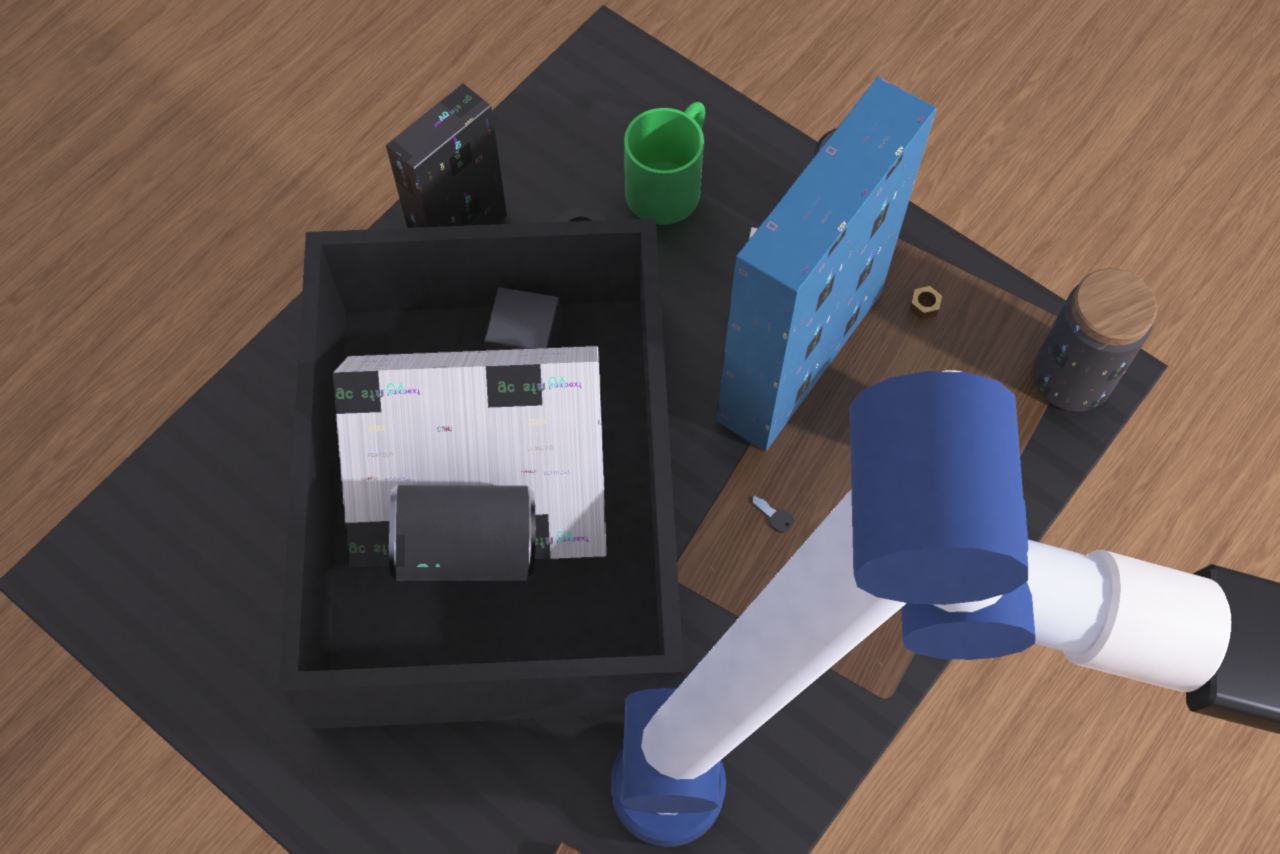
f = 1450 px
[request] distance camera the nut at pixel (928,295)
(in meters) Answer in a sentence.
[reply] In camera coordinates, the nut at pixel (928,295) has a depth of 1.35 m.
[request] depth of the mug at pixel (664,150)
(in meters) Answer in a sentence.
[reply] The mug at pixel (664,150) lies at roughly 1.40 m from the camera.
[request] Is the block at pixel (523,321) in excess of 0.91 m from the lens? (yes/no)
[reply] yes
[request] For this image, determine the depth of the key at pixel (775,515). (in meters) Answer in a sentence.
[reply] Looking through the camera, the key at pixel (775,515) is about 1.26 m away.
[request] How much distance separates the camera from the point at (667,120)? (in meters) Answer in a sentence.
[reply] The point at (667,120) appears at a camera distance of 1.35 m.
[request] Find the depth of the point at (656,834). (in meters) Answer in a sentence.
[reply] The range from the camera to the point at (656,834) is 1.11 m.
